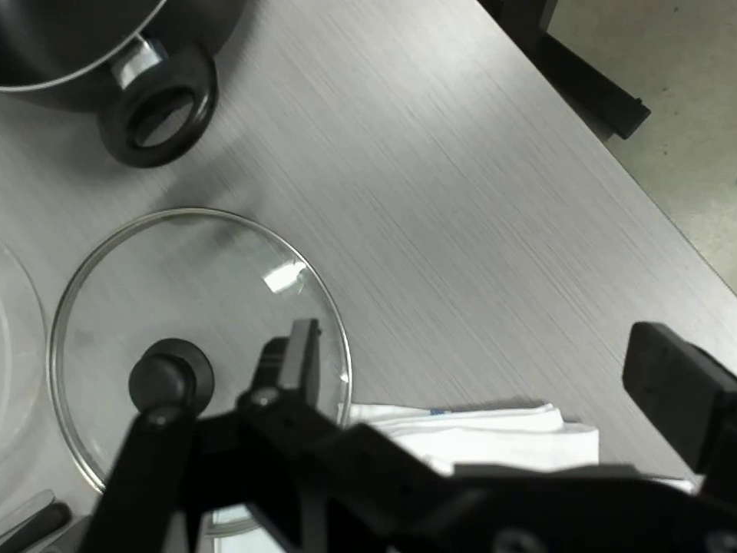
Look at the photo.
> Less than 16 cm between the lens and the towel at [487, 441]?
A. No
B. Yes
A.
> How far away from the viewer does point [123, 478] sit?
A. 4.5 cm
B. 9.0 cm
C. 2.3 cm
B.
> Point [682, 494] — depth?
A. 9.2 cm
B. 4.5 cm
A.
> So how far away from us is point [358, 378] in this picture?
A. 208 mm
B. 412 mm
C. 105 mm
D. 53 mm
B.
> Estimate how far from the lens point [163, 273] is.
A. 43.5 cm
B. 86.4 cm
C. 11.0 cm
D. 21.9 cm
A.
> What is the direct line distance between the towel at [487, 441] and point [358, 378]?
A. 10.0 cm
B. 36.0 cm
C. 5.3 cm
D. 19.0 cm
A.
